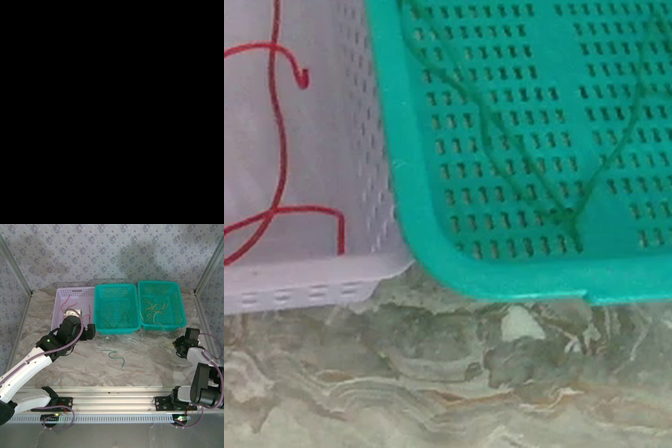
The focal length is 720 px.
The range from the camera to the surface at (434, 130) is 15 inches.
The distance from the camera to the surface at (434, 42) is 16 inches.
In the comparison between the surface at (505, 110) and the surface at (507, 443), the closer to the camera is the surface at (507, 443).
